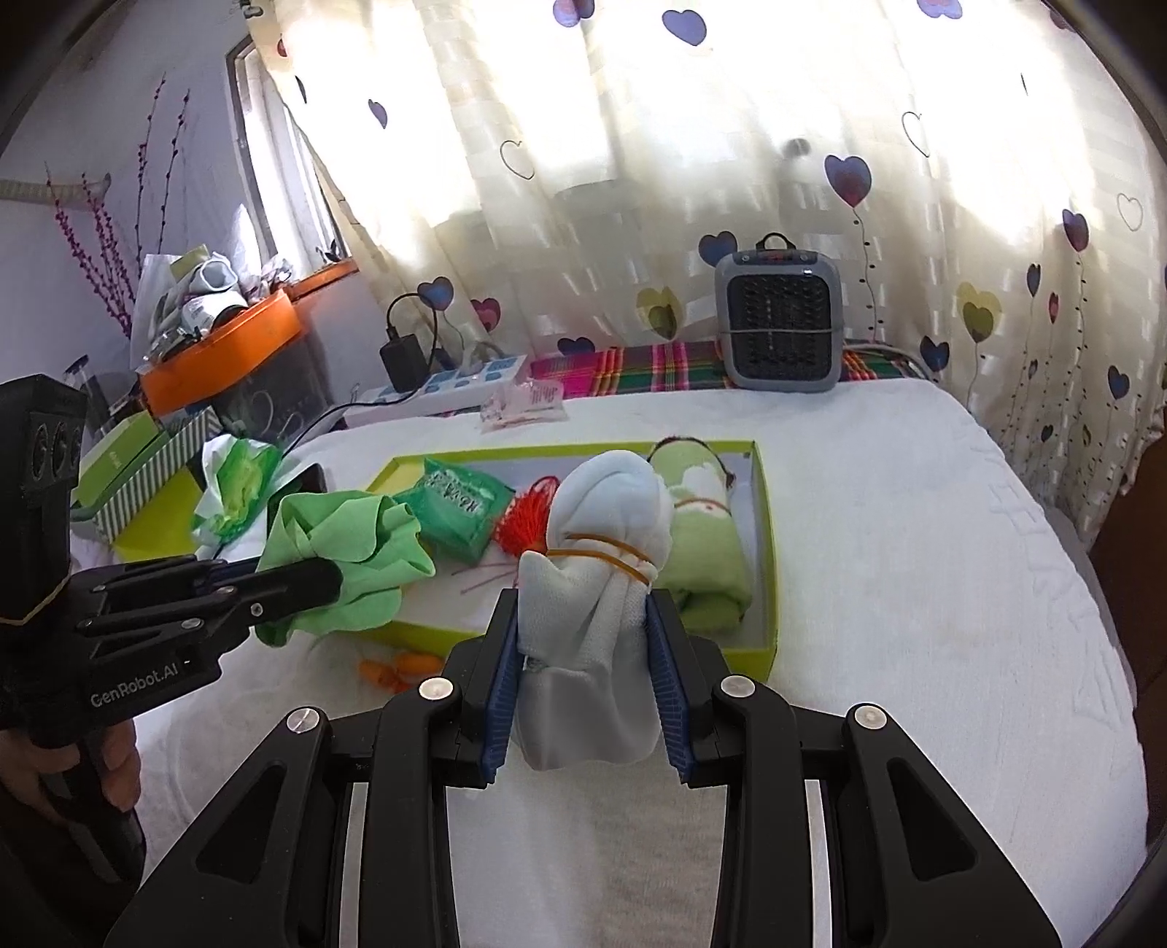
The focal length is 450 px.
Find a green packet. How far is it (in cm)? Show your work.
Position in the image: (456, 504)
Edges: (413, 486), (493, 528)
Apparent size = sqrt((493 - 413)^2 + (528 - 486)^2) = 90 px
Actual size ≈ 5.9 cm
Distance = focal length * actual size / apparent size = 450 * 5.9 / 90 = 29.5 cm
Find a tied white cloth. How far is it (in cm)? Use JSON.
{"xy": [585, 689], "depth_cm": 9.6}
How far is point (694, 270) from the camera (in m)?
0.451
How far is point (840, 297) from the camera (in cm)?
31.7
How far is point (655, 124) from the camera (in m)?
0.354
